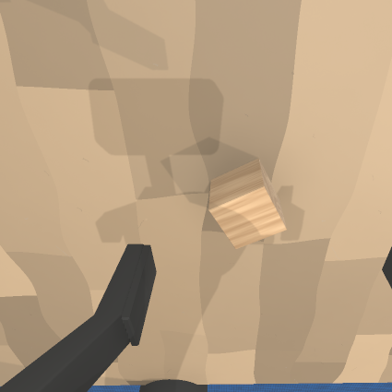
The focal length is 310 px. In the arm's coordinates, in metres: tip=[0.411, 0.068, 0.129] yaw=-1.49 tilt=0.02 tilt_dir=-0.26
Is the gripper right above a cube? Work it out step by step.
Cube: pixel (246, 205)
Going straight down, the gripper lands at: (251, 138)
Error right in the image ≈ -0.004 m
Error up in the image ≈ -0.027 m
Image right, in the arm's axes = (cos(yaw), sin(yaw)) = (cos(-1.49), sin(-1.49)) = (0.081, -0.997)
Image up, in the arm's axes = (-sin(yaw), cos(yaw)) = (0.997, 0.081)
Move = error right * image right + error up * image up = -0.004 * (0.081, -0.997) + (-0.027) * (0.997, 0.081) = (-0.027, 0.002) m
Goal = tip + move = (0.411, 0.068) + (-0.027, 0.002) = (0.384, 0.070) m
Length of the move = sqrt((-0.027)^2 + 0.002^2) = 0.027 m
Lined up (within 0.02 m)? 0.027 >= 0.02, so no
